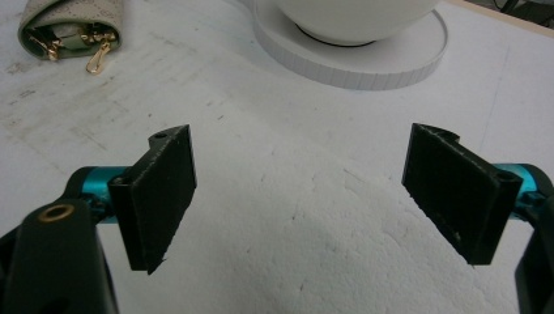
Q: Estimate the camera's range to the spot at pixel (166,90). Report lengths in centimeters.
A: 19.0 cm
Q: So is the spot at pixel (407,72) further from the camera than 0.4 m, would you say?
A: no
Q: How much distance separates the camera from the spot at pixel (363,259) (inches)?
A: 5.2 in
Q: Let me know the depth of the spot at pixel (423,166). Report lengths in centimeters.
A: 9.7 cm
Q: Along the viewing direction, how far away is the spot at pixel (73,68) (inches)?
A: 7.8 in
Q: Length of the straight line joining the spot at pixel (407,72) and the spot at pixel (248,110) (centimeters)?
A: 11.8 cm
